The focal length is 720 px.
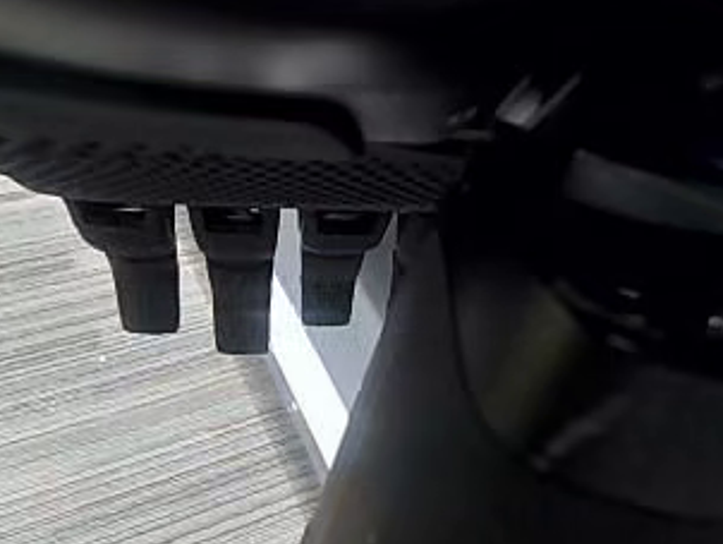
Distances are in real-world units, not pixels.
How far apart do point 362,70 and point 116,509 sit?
0.643m

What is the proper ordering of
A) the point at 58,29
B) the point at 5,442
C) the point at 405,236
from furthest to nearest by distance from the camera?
the point at 5,442
the point at 405,236
the point at 58,29

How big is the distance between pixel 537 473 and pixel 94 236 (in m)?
0.079

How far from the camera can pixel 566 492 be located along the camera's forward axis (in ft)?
0.205

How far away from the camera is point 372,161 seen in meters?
0.072

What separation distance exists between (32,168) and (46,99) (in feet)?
0.054

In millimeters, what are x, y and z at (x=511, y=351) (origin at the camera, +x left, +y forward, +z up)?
(-13, 62, -7)

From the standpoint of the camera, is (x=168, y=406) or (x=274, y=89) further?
(x=168, y=406)

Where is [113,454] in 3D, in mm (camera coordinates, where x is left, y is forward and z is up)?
(233, 654, -171)

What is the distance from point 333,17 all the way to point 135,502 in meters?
0.647

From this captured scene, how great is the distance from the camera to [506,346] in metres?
0.063

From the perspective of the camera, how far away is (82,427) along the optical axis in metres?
0.667

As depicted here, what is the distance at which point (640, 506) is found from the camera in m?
0.062

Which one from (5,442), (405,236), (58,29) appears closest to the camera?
(58,29)

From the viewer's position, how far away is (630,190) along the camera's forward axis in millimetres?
65

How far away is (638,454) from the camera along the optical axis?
0.060 metres

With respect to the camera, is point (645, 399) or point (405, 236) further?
point (405, 236)

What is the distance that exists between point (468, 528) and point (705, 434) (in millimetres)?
22

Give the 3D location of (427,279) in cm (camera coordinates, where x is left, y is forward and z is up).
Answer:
(-0.6, 6.9, -0.1)

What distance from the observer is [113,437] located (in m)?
0.666

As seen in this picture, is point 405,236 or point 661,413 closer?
point 661,413

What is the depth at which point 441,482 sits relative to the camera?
67mm

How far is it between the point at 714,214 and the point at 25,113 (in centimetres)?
6.1
